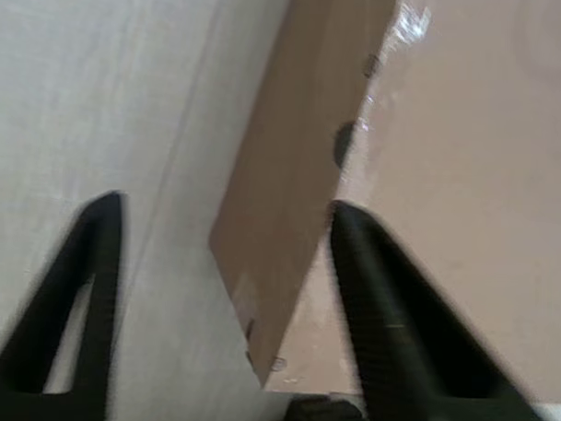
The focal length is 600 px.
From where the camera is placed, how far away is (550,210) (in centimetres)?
40.1

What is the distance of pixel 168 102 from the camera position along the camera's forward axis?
16.65 inches

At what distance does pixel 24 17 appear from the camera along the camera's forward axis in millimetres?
365

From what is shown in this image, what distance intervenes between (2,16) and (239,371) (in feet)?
1.262

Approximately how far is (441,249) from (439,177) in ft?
0.157

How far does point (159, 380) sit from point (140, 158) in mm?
234

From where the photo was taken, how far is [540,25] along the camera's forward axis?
13.53 inches

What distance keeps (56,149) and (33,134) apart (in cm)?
1.9

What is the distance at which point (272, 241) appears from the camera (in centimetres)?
38.6

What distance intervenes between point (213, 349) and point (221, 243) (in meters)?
0.148

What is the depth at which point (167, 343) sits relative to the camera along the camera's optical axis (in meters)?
0.538

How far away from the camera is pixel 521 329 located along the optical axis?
432 mm

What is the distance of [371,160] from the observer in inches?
13.28

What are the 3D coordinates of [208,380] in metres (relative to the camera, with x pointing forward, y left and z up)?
(0.574, 0.071, -0.166)

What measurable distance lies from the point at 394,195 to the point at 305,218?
2.00 inches

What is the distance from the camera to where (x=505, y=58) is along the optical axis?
13.39 inches

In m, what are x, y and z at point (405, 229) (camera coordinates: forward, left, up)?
(0.364, -0.070, -0.012)

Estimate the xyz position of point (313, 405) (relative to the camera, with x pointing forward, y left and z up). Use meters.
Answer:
(0.588, -0.030, -0.191)
